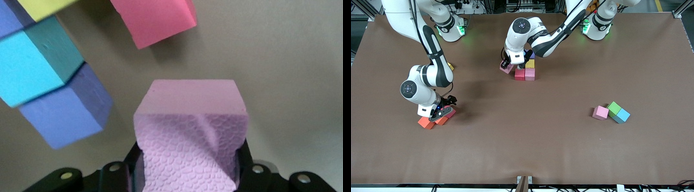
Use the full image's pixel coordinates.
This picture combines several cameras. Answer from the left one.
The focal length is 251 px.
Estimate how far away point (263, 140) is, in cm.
35.5
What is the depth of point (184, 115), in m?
0.127
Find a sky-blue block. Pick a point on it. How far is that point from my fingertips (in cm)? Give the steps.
Where the fingertips would meet: pixel (192, 154), depth ≈ 16.4 cm
Sky-blue block: pixel (32, 70), depth ≈ 22.6 cm
Ahead = object depth − fingertip depth = 22.6 − 16.4 = 6.2 cm
Right of the fingertips ≈ -15.0 cm
Down from the fingertips ≈ -5.3 cm
Total distance = √(ahead² + right² + down²) = √(6.2² + (-15.0)² + (-5.3)²) = 17.1 cm
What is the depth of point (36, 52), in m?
0.221
